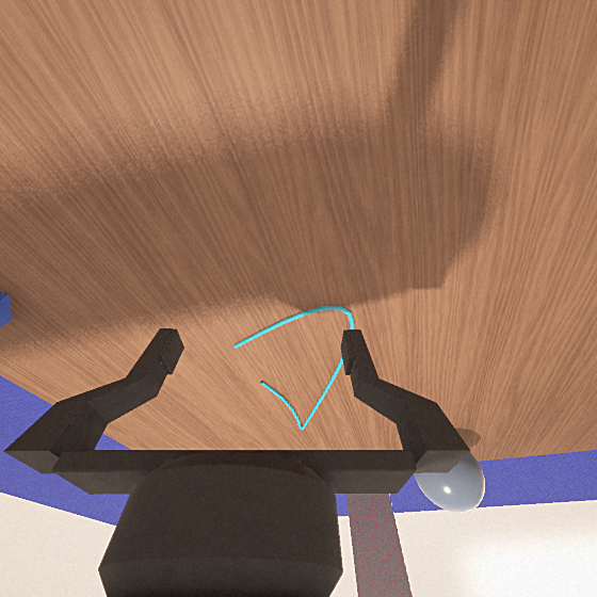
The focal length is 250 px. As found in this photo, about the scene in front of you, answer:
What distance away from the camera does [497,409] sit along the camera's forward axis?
265 millimetres

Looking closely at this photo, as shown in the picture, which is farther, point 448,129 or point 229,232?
point 229,232

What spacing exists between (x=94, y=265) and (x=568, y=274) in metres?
0.30

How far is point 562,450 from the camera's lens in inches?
12.90

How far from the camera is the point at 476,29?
0.09 m

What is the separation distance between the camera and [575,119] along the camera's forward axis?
110 mm

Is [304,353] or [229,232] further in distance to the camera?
[304,353]

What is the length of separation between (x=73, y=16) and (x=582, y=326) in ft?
1.10

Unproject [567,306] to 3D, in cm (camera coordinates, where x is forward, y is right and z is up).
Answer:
(17.6, 18.9, -0.6)

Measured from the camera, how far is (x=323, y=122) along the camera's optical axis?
111mm

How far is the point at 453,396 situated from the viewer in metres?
0.25

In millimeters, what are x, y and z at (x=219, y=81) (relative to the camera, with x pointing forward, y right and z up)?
(103, -33, 89)

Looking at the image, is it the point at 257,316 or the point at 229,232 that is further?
the point at 257,316

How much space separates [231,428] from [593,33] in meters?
0.37

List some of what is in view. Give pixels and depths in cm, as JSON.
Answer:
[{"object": "ball", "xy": [455, 486], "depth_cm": 24.9}]

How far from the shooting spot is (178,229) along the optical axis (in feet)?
0.47

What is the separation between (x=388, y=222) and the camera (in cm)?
13.9

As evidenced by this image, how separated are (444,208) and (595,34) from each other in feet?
0.24
